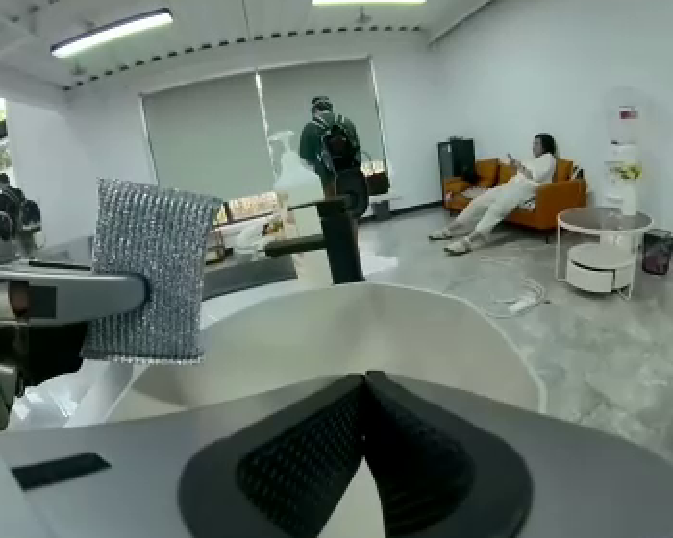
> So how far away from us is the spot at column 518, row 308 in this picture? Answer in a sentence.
The camera is separated from the spot at column 518, row 308 by 60.9 inches.
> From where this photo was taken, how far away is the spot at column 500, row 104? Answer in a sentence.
From the look of it, the spot at column 500, row 104 is 111.6 inches from the camera.
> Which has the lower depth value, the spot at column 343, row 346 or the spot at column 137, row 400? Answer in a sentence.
Of the spot at column 343, row 346 and the spot at column 137, row 400, the lower depth value goes to the spot at column 137, row 400.
